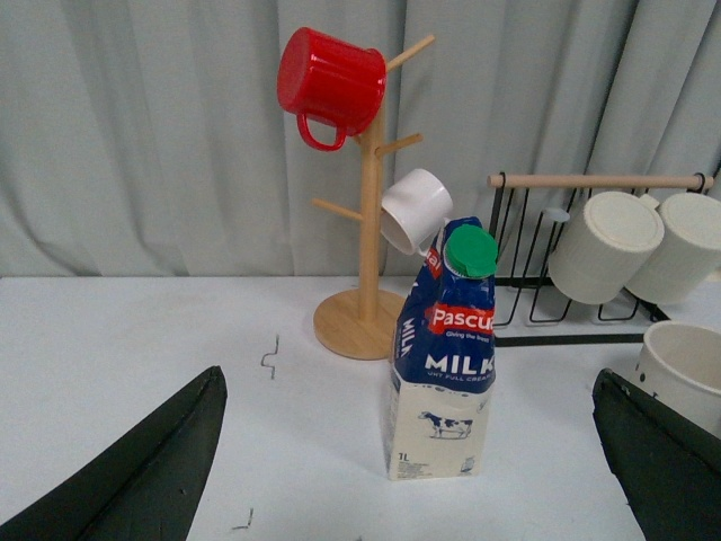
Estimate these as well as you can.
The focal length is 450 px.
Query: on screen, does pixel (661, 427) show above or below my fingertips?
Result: Below
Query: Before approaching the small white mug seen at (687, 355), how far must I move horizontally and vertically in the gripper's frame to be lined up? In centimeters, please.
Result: 29.5cm right / 19.9cm down
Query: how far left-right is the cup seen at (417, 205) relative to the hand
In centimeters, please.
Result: 5.0cm right
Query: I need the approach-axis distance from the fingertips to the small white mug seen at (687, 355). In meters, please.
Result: Roughly 0.243m
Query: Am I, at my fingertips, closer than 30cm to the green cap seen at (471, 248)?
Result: Yep
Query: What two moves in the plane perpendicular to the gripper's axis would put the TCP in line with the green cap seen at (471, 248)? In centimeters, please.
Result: 5.6cm right / 4.7cm down
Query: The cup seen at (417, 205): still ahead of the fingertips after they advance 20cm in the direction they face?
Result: Yep
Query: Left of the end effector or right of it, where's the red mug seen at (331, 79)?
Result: Left
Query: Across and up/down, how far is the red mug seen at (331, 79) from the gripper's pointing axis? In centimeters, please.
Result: 3.1cm left / 2.9cm up
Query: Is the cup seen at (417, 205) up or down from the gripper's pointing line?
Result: Down
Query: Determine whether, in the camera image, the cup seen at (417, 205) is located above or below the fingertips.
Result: Above
